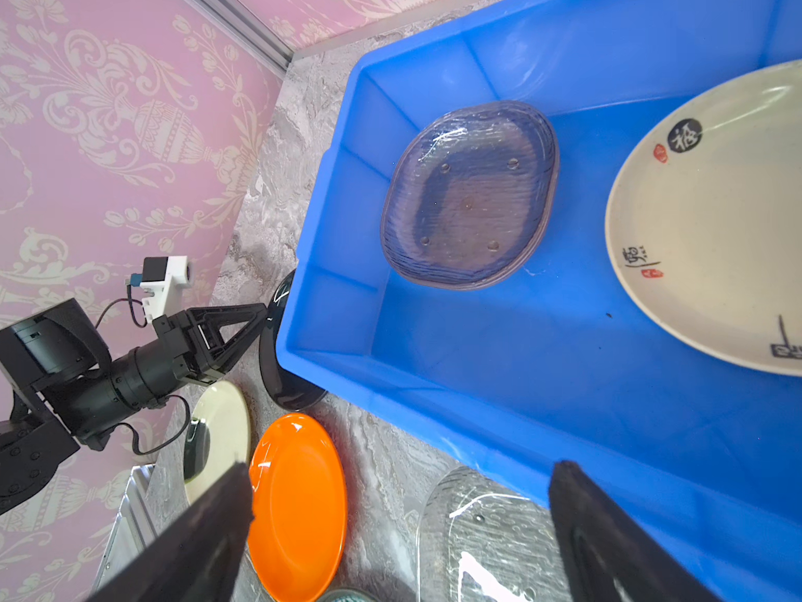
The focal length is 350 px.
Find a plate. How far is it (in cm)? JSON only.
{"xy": [750, 204], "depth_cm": 18.8}
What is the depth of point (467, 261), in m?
0.275
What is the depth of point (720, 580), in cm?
10.6
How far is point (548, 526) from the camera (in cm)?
22.0
